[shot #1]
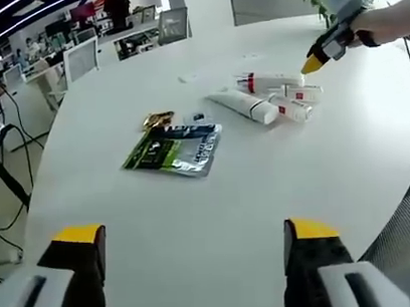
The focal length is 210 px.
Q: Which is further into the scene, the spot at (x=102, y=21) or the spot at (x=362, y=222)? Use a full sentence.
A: Of the spot at (x=102, y=21) and the spot at (x=362, y=222), the more remote from the camera is the spot at (x=102, y=21).
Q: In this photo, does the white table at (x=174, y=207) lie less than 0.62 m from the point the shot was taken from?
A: yep
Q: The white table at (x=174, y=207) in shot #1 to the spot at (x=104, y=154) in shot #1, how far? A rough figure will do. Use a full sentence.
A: The distance separating the white table at (x=174, y=207) in shot #1 and the spot at (x=104, y=154) in shot #1 is roughly 0.21 m.
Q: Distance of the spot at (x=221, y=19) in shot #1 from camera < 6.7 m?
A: yep
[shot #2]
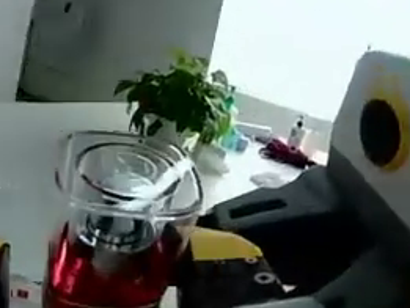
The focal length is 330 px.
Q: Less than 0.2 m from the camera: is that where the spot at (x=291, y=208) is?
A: yep
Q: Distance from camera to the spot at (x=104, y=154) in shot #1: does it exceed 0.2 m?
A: yep
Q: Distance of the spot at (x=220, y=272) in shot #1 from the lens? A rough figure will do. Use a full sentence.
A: The z-distance from the camera to the spot at (x=220, y=272) in shot #1 is 0.20 m.
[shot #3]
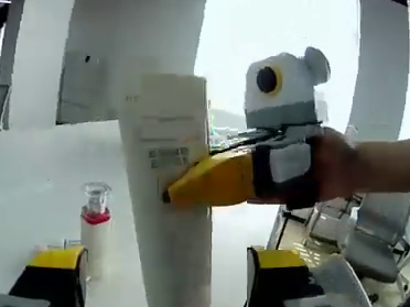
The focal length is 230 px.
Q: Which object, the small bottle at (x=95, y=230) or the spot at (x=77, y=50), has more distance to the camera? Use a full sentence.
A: Looking at the small bottle at (x=95, y=230) and the spot at (x=77, y=50), the one further back is the spot at (x=77, y=50).
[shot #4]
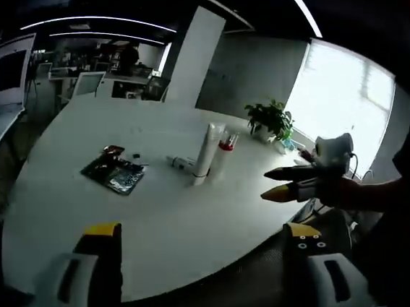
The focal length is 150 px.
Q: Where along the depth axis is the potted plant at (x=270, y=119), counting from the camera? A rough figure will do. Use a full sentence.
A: The potted plant at (x=270, y=119) has a depth from the camera of 1.01 m.
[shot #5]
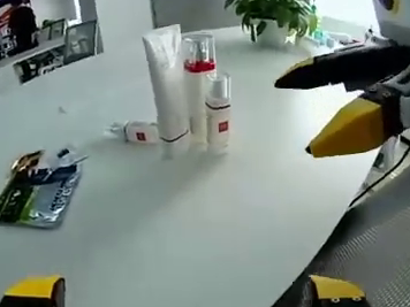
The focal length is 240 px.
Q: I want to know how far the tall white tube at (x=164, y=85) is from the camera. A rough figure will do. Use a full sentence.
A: In this image, the depth of the tall white tube at (x=164, y=85) is roughly 0.29 m.
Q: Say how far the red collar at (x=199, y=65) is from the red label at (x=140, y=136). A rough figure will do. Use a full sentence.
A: The 3D distance between the red collar at (x=199, y=65) and the red label at (x=140, y=136) comes to 0.15 m.
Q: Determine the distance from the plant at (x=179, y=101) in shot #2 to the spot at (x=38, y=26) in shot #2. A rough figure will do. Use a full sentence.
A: The direct distance between the plant at (x=179, y=101) in shot #2 and the spot at (x=38, y=26) in shot #2 works out to 3.13 m.
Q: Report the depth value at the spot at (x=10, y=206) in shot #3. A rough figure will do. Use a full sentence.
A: Measured from the camera, the spot at (x=10, y=206) in shot #3 is 0.39 m away.
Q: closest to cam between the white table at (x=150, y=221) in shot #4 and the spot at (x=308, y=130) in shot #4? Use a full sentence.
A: Between the spot at (x=308, y=130) in shot #4 and the white table at (x=150, y=221) in shot #4, the nearer to the camera turns out to be the white table at (x=150, y=221) in shot #4.
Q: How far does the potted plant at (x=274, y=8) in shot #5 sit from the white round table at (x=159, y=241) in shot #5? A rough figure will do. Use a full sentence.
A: Measured in 3D, the distance from the white round table at (x=159, y=241) in shot #5 to the potted plant at (x=274, y=8) in shot #5 is 0.96 m.
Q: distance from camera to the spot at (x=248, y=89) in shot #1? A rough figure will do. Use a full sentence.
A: The spot at (x=248, y=89) in shot #1 sits 0.45 m from the camera.
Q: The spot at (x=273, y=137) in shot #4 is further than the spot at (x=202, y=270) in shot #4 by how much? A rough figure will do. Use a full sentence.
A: The range offset of the spot at (x=273, y=137) in shot #4 beyond the spot at (x=202, y=270) in shot #4 is 0.89 m.
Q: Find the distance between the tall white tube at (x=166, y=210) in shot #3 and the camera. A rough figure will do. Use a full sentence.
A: The photo places the tall white tube at (x=166, y=210) in shot #3 at a depth of 0.12 m.
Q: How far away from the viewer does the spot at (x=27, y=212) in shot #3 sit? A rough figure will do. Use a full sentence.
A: From where the picture was taken, the spot at (x=27, y=212) in shot #3 is about 0.39 m away.
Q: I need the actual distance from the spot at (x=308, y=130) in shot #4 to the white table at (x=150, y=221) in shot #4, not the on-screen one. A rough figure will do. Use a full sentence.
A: Going straight from the spot at (x=308, y=130) in shot #4 to the white table at (x=150, y=221) in shot #4 covers 2.55 m.
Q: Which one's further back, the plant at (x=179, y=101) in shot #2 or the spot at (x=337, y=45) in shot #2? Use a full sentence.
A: As for the plant at (x=179, y=101) in shot #2 and the spot at (x=337, y=45) in shot #2, the farther away is the spot at (x=337, y=45) in shot #2.
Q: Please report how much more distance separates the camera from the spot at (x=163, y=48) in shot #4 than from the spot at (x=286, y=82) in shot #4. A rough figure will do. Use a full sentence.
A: Compared with the spot at (x=286, y=82) in shot #4, the spot at (x=163, y=48) in shot #4 is farther from the lens by 1.62 m.
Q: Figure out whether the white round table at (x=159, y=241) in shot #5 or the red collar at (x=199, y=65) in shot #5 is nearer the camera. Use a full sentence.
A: From the camera's viewpoint, the closer of the red collar at (x=199, y=65) in shot #5 and the white round table at (x=159, y=241) in shot #5 is the white round table.
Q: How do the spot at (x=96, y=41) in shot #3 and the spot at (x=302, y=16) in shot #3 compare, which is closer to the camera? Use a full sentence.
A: For the spot at (x=96, y=41) in shot #3 versus the spot at (x=302, y=16) in shot #3, closer to the camera is the spot at (x=302, y=16) in shot #3.
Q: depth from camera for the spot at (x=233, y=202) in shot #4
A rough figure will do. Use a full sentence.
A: The photo places the spot at (x=233, y=202) in shot #4 at a depth of 0.41 m.
